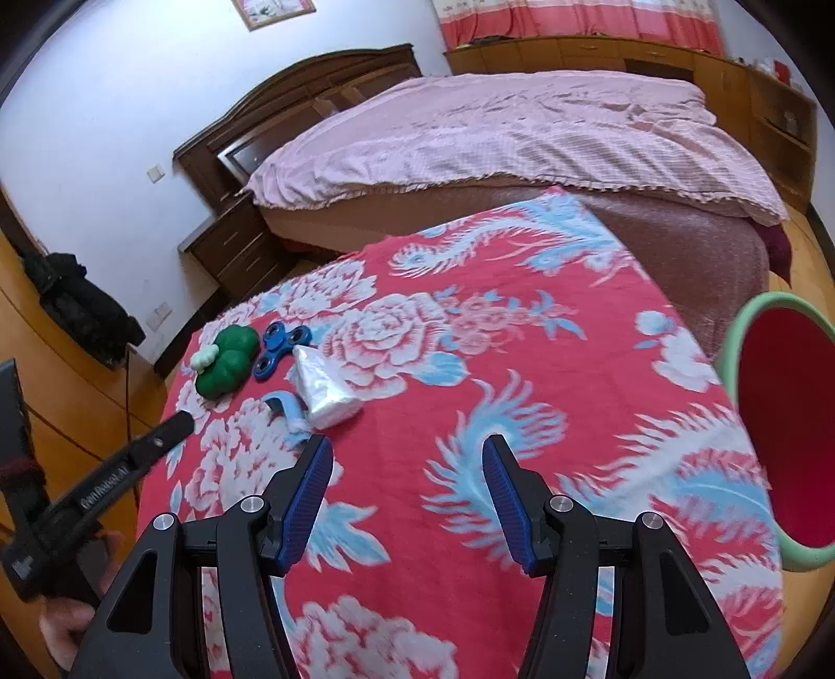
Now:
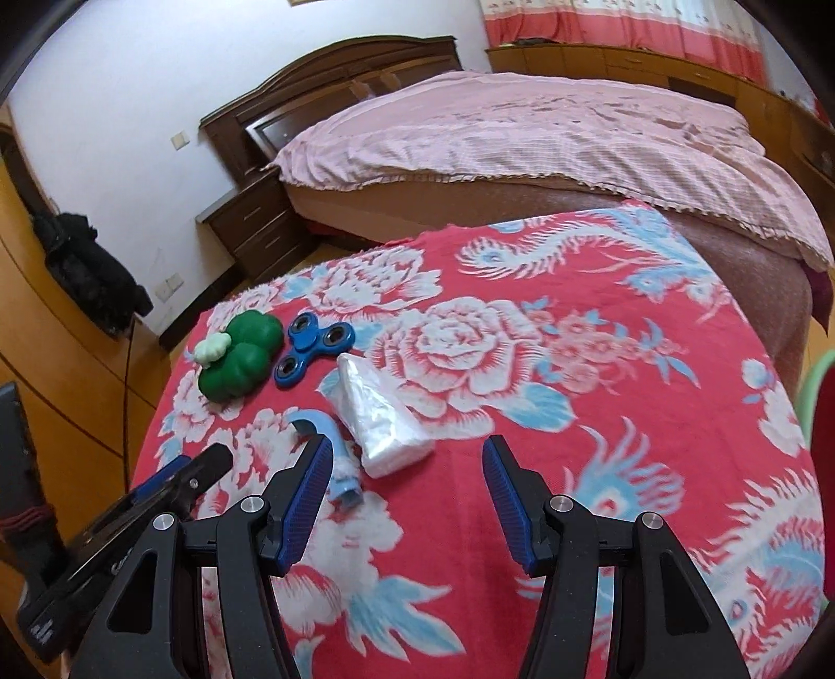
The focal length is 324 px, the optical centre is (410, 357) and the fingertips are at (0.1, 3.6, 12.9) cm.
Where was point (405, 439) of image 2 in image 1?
[338, 398]
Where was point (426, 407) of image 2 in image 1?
[359, 379]
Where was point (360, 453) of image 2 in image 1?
[308, 412]
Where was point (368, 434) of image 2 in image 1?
[313, 398]
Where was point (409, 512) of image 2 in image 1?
[345, 453]
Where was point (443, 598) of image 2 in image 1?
[372, 517]
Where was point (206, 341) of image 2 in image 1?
[199, 352]
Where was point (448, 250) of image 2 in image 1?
[383, 258]
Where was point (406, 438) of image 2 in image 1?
[338, 398]
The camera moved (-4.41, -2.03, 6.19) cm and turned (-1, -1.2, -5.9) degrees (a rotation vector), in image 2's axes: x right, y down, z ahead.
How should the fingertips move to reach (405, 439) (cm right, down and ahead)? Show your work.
In image 1: (338, 398)
Lens distortion: small
Corrected for the turn = (338, 398) rotated by (1, 1.2, 5.9) degrees = (342, 385)
Disparity in x = 342 - 405 = -63 px
Pixels from centre = 342 - 410 = -68 px
Depth = (focal length × move right - pixels from centre × move ahead) / disparity = (324 × (-4.41) - (-68) × 6.19) / (-63) = (-1428.84 - (-420.92)) / (-63) = -1007.92 / (-63) = 16.0 cm
Right of the camera = (x - centre x) × depth / focal length = (405 - 410) × 16.0 / 324 = -0.2 cm
Down from the camera = (y - centre y) × depth / focal length = (439 - 357) × 16.0 / 324 = 4.0 cm
Offset = (right, down, depth) - fingertips = (-0.2, 4.0, 16.0) - (0.1, 3.6, 12.9) = (-0.3, 0.4, 3.1) cm
Would closing now pinch that exact spot? no
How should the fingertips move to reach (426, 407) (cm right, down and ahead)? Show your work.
In image 1: (359, 379)
Lens distortion: small
Corrected for the turn = (359, 379) rotated by (1, 1.2, 5.9) degrees = (364, 368)
Disparity in x = 364 - 426 = -62 px
Pixels from centre = 364 - 410 = -46 px
Depth = (focal length × move right - pixels from centre × move ahead) / disparity = (324 × (-4.41) - (-46) × 6.19) / (-62) = (-1428.84 - (-284.74)) / (-62) = -1144.1 / (-62) = 18.5 cm
Right of the camera = (x - centre x) × depth / focal length = (426 - 410) × 18.5 / 324 = 0.9 cm
Down from the camera = (y - centre y) × depth / focal length = (407 - 357) × 18.5 / 324 = 2.9 cm
Offset = (right, down, depth) - fingertips = (0.9, 2.9, 18.5) - (0.1, 3.6, 12.9) = (0.8, -0.7, 5.6) cm
Would closing now pinch that exact spot? no
